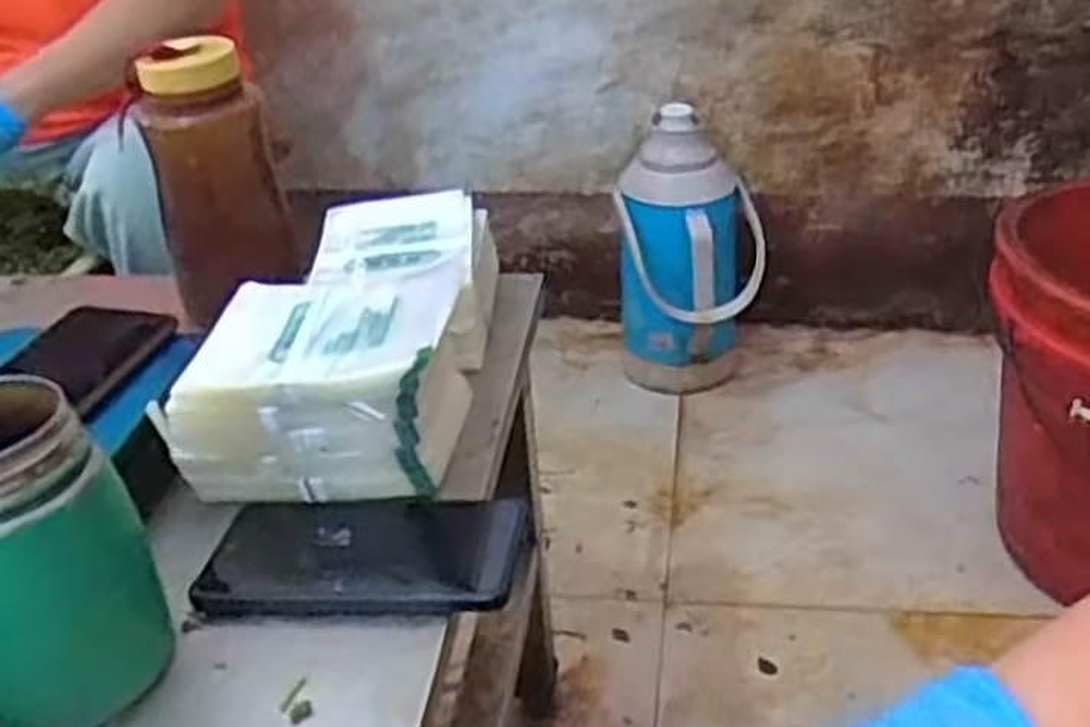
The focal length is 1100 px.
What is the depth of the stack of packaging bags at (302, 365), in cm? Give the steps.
Opposite edges: (151, 407), (471, 405)
Actual span ≈ 21.2 cm
Span in pixels = sqrt((471 - 151)^2 + (407 - 405)^2) = 320 px
Depth = focal length * actual span / span in pixels = 1100 * 21.2 / 320 = 72.9 cm
